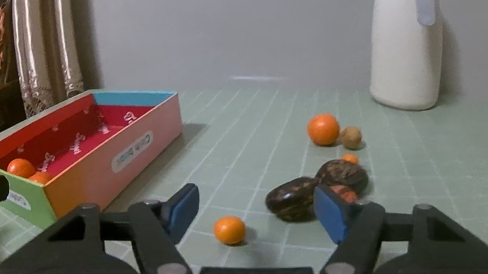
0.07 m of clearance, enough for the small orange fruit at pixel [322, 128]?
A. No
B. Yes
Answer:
B.
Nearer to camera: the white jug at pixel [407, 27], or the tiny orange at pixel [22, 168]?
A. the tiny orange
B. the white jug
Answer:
A.
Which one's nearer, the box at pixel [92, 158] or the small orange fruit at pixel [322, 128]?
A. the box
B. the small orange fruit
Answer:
A.
